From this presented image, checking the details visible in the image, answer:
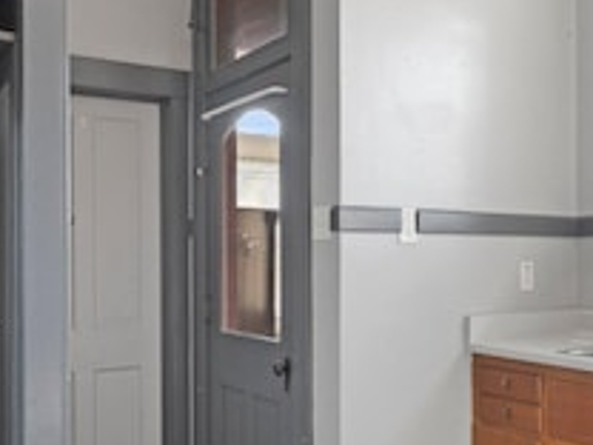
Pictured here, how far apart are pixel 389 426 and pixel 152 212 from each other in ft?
5.62

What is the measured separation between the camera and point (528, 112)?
3.07 meters

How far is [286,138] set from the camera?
116 inches

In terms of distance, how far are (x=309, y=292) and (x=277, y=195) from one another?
1.65 feet

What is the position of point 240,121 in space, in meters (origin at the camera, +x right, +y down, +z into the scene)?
(-0.23, -0.43, 3.35)

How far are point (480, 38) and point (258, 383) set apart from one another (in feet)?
5.40

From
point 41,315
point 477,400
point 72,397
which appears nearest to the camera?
point 41,315

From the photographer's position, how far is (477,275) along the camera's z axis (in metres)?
2.88

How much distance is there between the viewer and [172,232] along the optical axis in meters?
3.75

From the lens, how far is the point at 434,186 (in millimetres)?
2810

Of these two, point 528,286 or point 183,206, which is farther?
point 183,206

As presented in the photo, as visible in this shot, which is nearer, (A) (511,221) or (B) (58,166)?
(B) (58,166)

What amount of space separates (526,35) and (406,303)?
4.05 ft

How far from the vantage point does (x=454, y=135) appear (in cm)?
287

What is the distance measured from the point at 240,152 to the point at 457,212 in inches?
40.8

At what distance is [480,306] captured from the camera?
288cm

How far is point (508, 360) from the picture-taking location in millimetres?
2647

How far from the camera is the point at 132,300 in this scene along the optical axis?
3.72 metres

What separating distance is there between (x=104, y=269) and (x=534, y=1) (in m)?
2.28

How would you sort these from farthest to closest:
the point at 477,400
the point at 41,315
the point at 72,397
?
1. the point at 72,397
2. the point at 477,400
3. the point at 41,315

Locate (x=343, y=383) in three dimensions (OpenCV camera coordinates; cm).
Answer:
(17, 56, 258)

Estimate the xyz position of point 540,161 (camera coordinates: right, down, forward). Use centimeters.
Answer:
(101, -25, 308)

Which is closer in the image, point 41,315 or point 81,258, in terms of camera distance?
point 41,315
